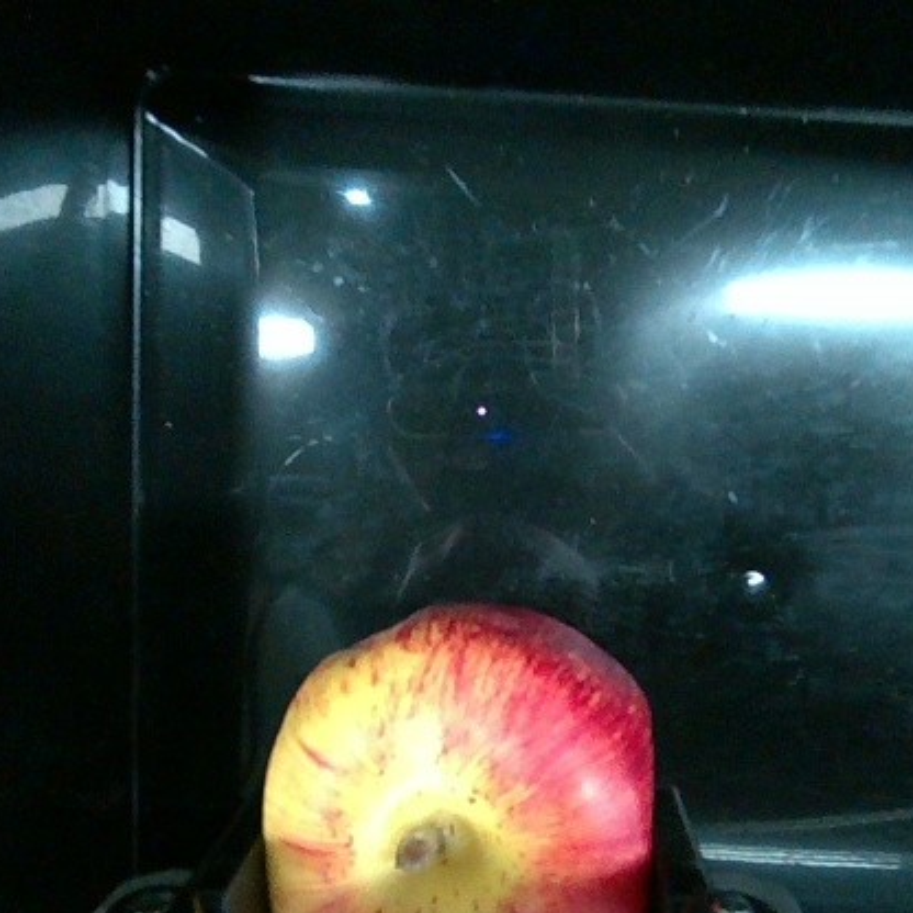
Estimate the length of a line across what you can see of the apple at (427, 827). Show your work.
True span ≈ 6.0 cm
Edges: (264, 827), (650, 827)
Span in pixels = 650 - 264 = 386 px
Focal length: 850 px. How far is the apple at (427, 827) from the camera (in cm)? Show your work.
Distance from the camera = focal length * true span / span in pixels = 850 * 6.0 / 386 = 13.2 cm
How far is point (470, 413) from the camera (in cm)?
19.9
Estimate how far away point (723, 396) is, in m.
0.197
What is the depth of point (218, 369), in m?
0.199
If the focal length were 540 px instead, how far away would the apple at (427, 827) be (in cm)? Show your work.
Distance from the camera = focal length * true span / span in pixels = 540 * 6.0 / 386 = 8.4 cm
